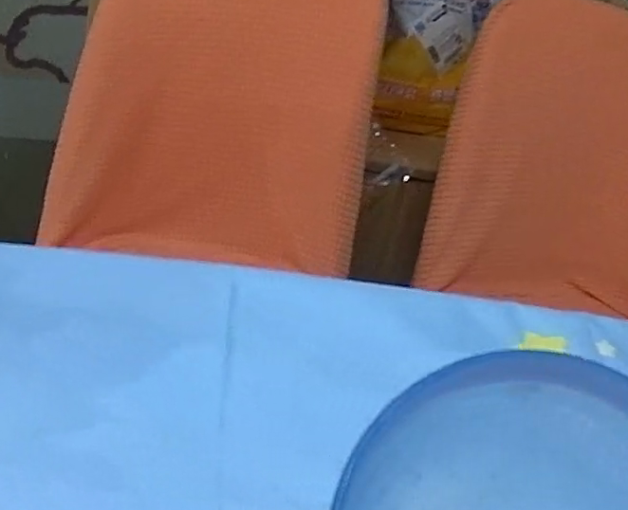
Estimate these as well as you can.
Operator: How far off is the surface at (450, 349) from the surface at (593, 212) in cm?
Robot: 56.2 cm.
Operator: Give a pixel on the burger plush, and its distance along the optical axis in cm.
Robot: Burger plush not found.
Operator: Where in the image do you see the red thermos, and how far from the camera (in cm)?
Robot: Not in this picture.
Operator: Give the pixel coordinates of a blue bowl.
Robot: (546, 482)
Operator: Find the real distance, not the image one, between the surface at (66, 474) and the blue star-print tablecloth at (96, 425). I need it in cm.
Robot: 3.4 cm.
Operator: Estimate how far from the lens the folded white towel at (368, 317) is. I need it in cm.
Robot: Not in the image.
